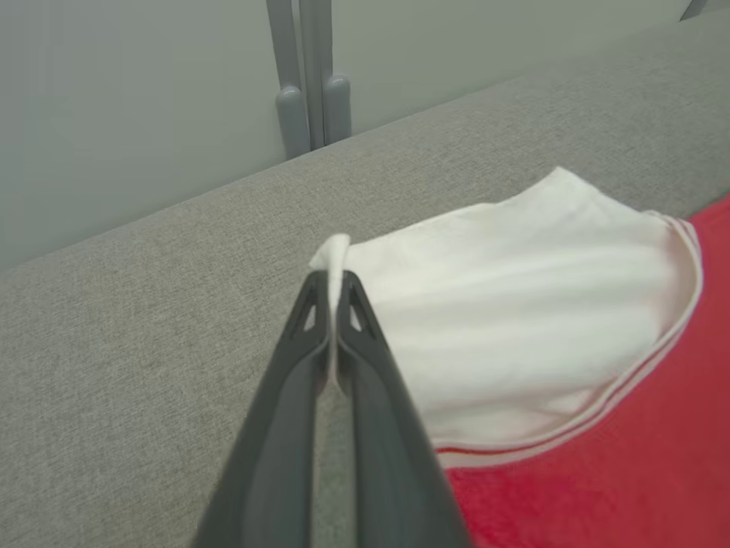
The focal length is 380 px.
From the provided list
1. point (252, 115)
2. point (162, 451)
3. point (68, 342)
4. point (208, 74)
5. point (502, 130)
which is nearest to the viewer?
point (162, 451)

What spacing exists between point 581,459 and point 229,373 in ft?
0.505

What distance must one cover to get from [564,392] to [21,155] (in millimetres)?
553

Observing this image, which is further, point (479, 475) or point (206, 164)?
point (206, 164)

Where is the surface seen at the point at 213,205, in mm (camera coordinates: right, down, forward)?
(-101, -46, 241)

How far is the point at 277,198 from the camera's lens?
0.796 feet

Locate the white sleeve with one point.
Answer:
[506,306]

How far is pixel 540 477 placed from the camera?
161 millimetres

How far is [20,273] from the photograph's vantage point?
205 mm

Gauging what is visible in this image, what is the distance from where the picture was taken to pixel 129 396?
0.534 ft

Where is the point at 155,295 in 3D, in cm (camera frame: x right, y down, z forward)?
(-11.3, 1.2, 19.3)

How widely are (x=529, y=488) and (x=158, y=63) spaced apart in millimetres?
493

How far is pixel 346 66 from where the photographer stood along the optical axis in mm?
509

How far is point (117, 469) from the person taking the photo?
0.146 m

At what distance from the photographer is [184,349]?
17.6 centimetres

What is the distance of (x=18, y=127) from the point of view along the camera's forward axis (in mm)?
359

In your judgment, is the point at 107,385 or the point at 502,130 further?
the point at 502,130

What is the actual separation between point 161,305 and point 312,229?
9.4cm
